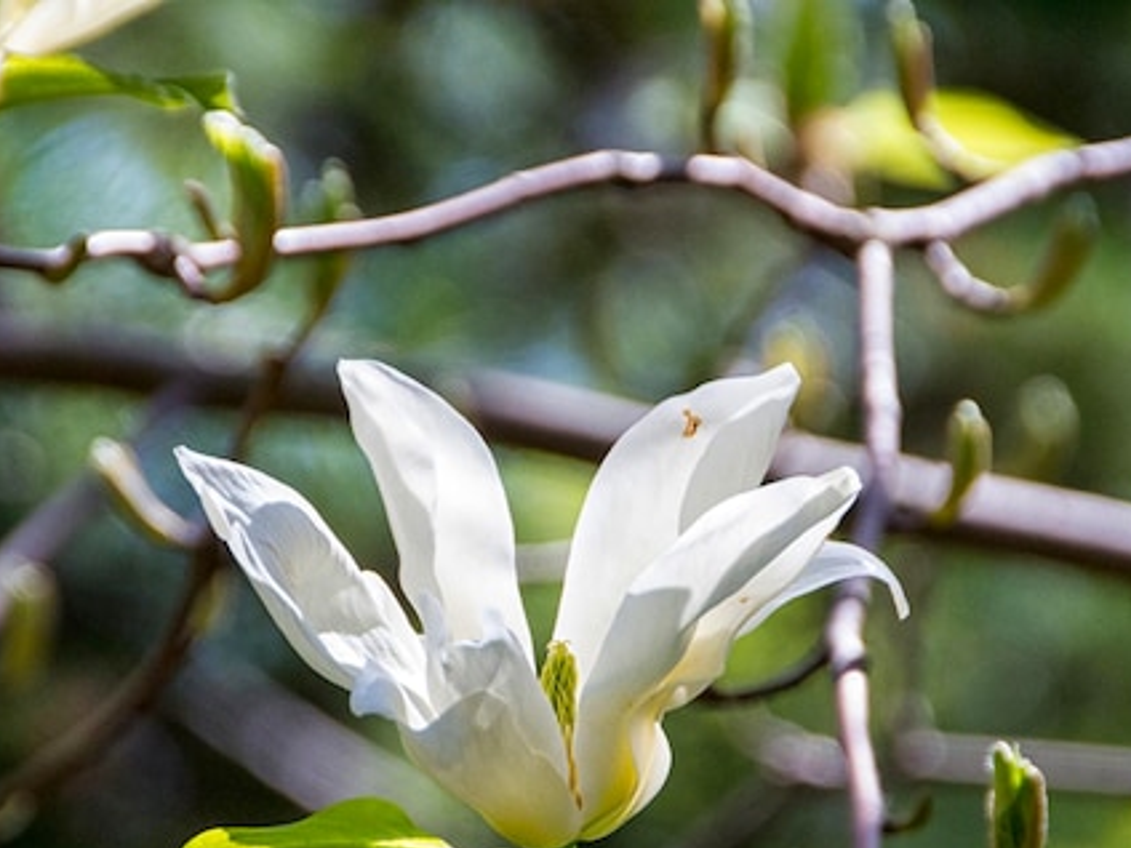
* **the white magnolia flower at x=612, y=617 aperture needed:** 8 cm.
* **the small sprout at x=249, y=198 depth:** 54 cm.
